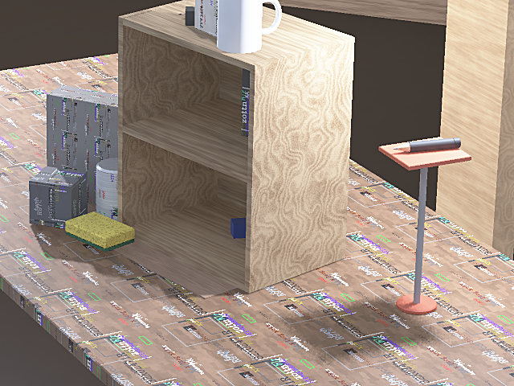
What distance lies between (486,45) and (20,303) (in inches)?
75.30

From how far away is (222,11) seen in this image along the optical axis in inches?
155.76

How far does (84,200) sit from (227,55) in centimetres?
53.3

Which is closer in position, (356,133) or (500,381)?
(500,381)

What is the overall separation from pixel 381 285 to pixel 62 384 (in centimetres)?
130.8

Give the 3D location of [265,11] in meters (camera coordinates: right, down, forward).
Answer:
(0.015, -0.320, 4.191)

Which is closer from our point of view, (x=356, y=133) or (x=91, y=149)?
(x=91, y=149)

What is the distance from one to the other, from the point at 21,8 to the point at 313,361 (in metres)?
4.133

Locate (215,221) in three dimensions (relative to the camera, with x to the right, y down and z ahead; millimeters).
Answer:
(-75, 52, 4327)

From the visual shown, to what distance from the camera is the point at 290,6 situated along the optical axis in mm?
7865

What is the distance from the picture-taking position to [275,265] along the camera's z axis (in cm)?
409.0

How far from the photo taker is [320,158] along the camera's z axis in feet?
13.423

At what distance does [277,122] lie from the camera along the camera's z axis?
3.989 metres

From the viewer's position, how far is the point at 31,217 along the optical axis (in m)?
4.320

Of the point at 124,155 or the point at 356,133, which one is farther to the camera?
the point at 356,133

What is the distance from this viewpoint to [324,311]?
13.145 ft

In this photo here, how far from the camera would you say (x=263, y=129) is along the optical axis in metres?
3.971
